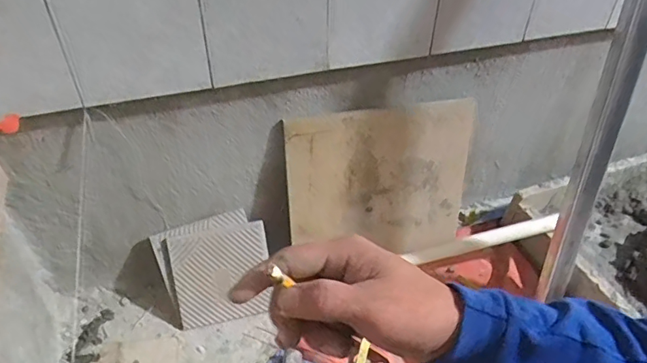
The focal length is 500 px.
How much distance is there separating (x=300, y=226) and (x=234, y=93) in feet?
0.809

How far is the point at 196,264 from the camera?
78.1cm

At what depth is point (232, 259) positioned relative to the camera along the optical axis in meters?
0.792

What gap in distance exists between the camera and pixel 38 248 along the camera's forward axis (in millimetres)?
720

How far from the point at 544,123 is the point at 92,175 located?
29.45 inches

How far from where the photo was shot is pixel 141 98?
0.613 metres

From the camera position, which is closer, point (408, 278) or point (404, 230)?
point (408, 278)

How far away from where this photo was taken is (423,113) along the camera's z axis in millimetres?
736

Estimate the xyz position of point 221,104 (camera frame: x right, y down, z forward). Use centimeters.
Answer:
(-13.6, -10.3, 67.0)

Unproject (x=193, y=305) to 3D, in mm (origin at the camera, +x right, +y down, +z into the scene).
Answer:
(-204, 193, 786)

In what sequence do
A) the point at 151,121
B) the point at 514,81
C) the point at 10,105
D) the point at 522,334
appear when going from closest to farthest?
1. the point at 522,334
2. the point at 10,105
3. the point at 151,121
4. the point at 514,81

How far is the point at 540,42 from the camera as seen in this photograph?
747mm

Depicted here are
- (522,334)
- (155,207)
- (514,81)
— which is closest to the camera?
(522,334)

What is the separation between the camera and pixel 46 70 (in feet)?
1.793

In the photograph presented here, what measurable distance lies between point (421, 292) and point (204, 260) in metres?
0.545

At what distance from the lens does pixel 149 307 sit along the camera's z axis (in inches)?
31.76

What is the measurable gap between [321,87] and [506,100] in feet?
1.153

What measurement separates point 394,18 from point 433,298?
0.458 meters

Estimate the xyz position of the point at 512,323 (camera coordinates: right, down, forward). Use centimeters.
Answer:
(11.2, 8.4, 29.9)

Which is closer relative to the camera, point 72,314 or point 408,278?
point 408,278

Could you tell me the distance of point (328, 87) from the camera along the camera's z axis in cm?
70.4

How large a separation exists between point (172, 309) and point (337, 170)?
0.336 meters

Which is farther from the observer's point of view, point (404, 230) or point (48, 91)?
point (404, 230)
